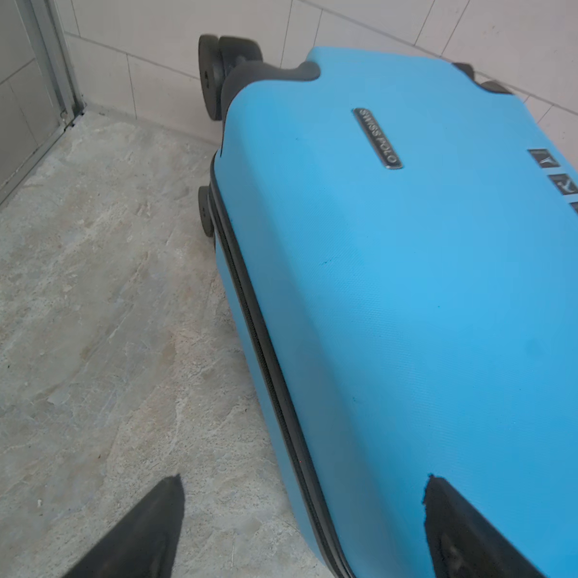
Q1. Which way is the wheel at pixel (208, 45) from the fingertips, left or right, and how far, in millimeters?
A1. Left by 71 millimeters

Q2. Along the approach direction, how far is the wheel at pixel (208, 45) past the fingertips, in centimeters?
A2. 25 centimeters

